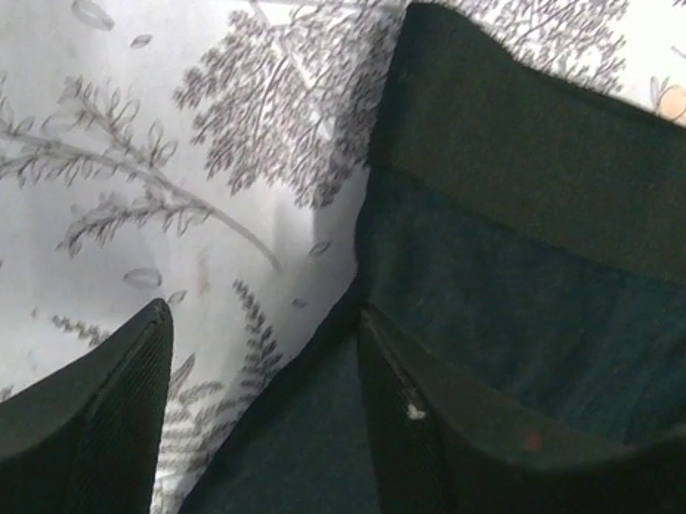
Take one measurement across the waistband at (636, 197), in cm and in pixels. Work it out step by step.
Physical span ≈ 4.2 cm
Endpoints: (610, 264), (667, 123)
Span in the image = √((667 - 610)² + (264 - 123)²) = 152 px
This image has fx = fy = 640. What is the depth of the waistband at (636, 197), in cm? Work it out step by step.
Distance from the camera = focal length × physical span / span in the image = 640 × 4.2 / 152 = 17.7 cm
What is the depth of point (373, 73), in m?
0.15
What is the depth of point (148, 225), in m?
0.15
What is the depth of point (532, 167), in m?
0.17
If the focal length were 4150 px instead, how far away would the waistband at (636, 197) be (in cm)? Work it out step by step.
Distance from the camera = focal length × physical span / span in the image = 4150 × 4.2 / 152 = 114.7 cm
